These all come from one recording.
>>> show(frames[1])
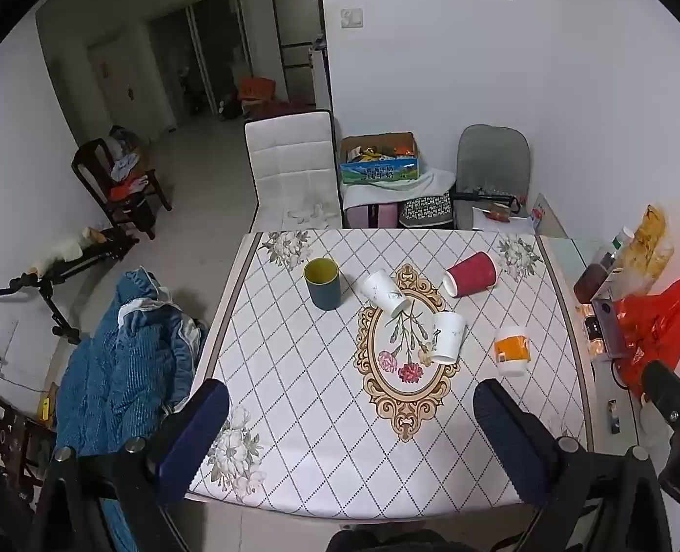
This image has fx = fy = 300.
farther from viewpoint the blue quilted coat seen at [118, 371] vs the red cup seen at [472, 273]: The blue quilted coat
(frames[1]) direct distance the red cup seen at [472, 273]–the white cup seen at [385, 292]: 19.8 cm
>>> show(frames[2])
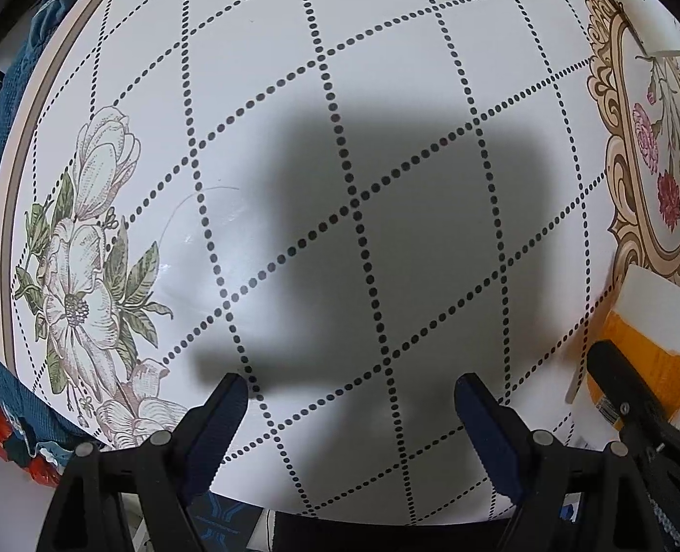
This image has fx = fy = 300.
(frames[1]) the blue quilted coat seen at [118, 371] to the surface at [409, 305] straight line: 99.5 cm
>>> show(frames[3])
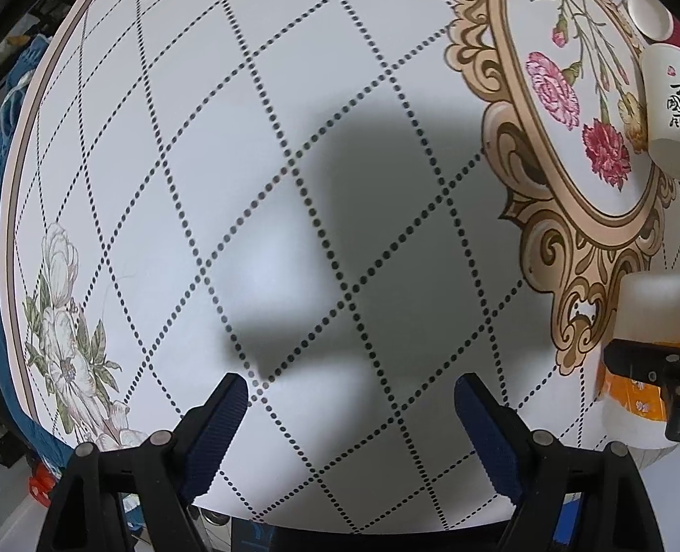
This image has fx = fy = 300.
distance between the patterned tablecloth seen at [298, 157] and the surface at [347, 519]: 40.9 cm
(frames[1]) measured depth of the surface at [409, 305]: 64.4 cm
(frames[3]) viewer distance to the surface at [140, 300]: 25.4 cm
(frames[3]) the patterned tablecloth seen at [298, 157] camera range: 23.7 cm
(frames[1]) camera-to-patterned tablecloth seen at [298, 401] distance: 52.8 cm
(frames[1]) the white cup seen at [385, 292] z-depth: 60.7 cm
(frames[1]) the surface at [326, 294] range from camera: 61.0 cm
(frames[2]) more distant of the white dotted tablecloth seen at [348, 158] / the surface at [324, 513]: The surface at [324, 513]
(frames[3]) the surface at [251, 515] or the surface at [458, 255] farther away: The surface at [251, 515]
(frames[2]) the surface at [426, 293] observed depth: 22.1 cm
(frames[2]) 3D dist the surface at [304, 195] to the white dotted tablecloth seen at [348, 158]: 4.1 cm
